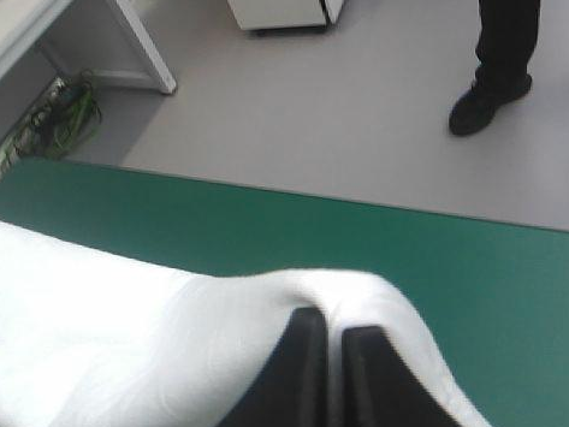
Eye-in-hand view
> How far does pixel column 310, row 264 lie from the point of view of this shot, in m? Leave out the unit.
0.64
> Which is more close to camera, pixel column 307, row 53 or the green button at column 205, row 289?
No green button visible
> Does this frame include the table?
Yes
